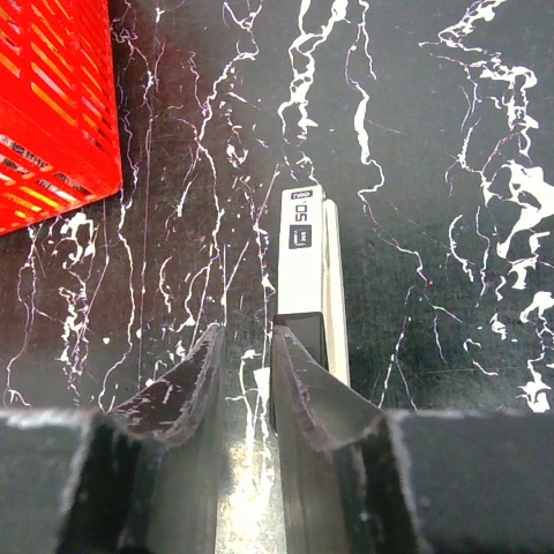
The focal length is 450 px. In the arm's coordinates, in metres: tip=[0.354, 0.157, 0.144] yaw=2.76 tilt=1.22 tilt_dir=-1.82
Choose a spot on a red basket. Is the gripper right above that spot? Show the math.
Red basket: at (1, 132)
Going straight down, the gripper lands at: (273, 352)
Error right in the image ≈ -0.146 m
Error up in the image ≈ 0.126 m
Image right, in the arm's axes = (cos(yaw), sin(yaw)) = (cos(2.76), sin(2.76)) = (-0.928, 0.372)
Image up, in the arm's axes = (-sin(yaw), cos(yaw)) = (-0.372, -0.928)
Move = error right × image right + error up × image up = -0.146 × (-0.928, 0.372) + 0.126 × (-0.372, -0.928) = (0.089, -0.171) m
Target = tip + move = (0.354, 0.157) + (0.089, -0.171) = (0.443, -0.014) m
Length of the move = √(0.089² + (-0.171)²) = 0.193 m
Lined up (within 0.02 m)? 0.193 ≥ 0.02, so no
